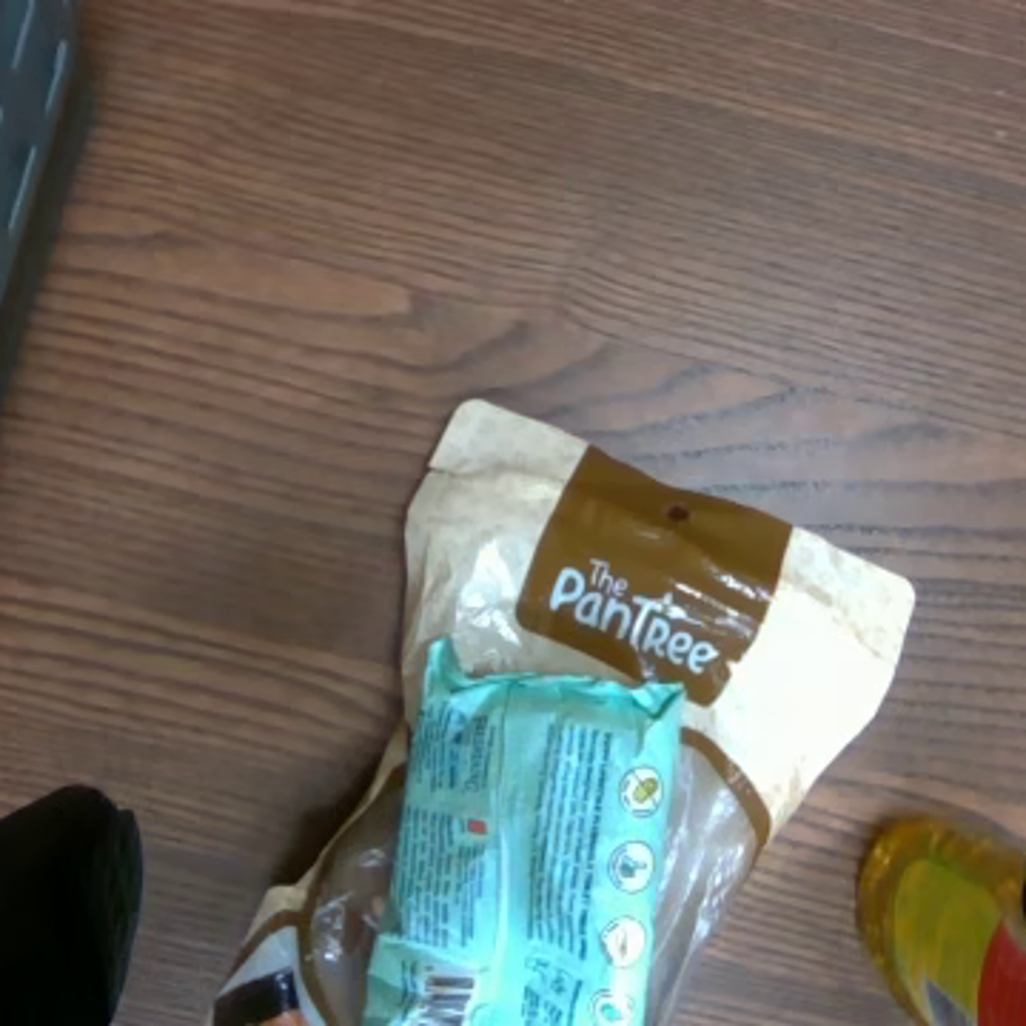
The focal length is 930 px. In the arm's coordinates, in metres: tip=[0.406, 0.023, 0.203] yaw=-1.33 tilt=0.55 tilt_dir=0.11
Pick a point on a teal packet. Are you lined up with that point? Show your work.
Teal packet: pixel (528, 864)
Spot straight below the gripper: (519, 692)
Offset right in the image ~ 0.004 m
Offset up in the image ~ -0.044 m
Image right, in the arm's axes = (cos(yaw), sin(yaw)) = (cos(-1.33), sin(-1.33)) = (0.238, -0.971)
Image up, in the arm's axes = (-sin(yaw), cos(yaw)) = (0.971, 0.238)
Move = offset right * image right + offset up * image up = 0.004 * (0.238, -0.971) + (-0.044) * (0.971, 0.238) = (-0.042, -0.014) m
New position = tip + move = (0.406, 0.023) + (-0.042, -0.014) = (0.364, 0.009) m
Length of the move = sqrt((-0.042)**2 + (-0.014)**2) = 0.044 m
Lined up (within 0.02 m)? 0.044 >= 0.02, so no
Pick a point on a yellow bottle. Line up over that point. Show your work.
Yellow bottle: pixel (941, 873)
Spot straight below the gripper: (519, 692)
Offset right in the image ~ 0.126 m
Offset up in the image ~ -0.055 m
Image right, in the arm's axes = (cos(yaw), sin(yaw)) = (cos(-1.33), sin(-1.33)) = (0.238, -0.971)
Image up, in the arm's axes = (-sin(yaw), cos(yaw)) = (0.971, 0.238)
Move = offset right * image right + offset up * image up = 0.126 * (0.238, -0.971) + (-0.055) * (0.971, 0.238) = (-0.023, -0.135) m
New position = tip + move = (0.406, 0.023) + (-0.023, -0.135) = (0.383, -0.112) m
Length of the move = sqrt((-0.023)**2 + (-0.135)**2) = 0.137 m
Lined up already (within 0.02 m)? 0.137 >= 0.02, so no
